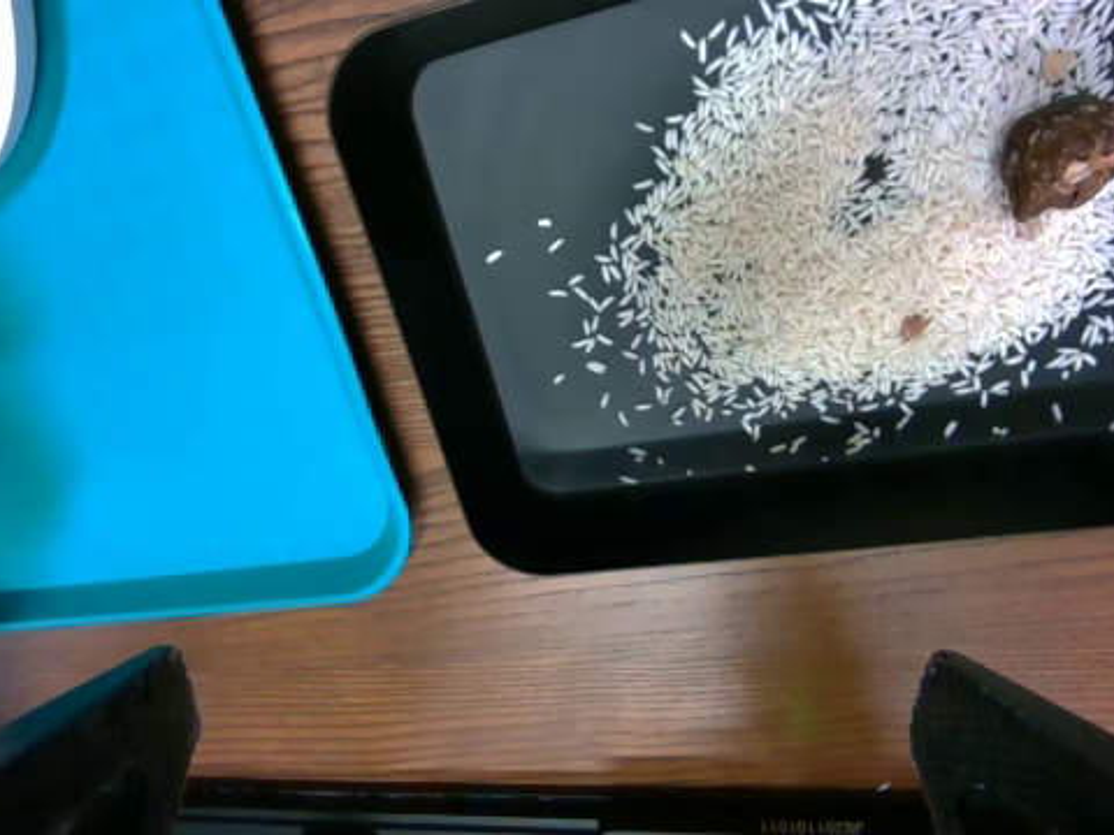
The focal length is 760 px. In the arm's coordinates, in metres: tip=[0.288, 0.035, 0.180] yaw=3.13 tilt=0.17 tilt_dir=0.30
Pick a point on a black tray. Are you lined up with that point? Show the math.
Black tray: at (539, 460)
Spot straight below the gripper: (644, 269)
Gap right in the picture ≈ -0.037 m
Gap up in the picture ≈ -0.080 m
Picture right, in the arm's axes = (cos(yaw), sin(yaw)) = (cos(3.13), sin(3.13)) = (-1.000, 0.012)
Picture up, in the arm's axes = (-sin(yaw), cos(yaw)) = (-0.012, -1.000)
Move = gap right × picture right + gap up × picture up = -0.037 × (-1.000, 0.012) + (-0.080) × (-0.012, -1.000) = (0.038, 0.080) m
Goal = tip + move = (0.288, 0.035) + (0.038, 0.080) = (0.326, 0.115) m
Distance to move = √(0.038² + 0.080²) = 0.089 m
Lined up (within 0.02 m)? 0.089 ≥ 0.02, so no
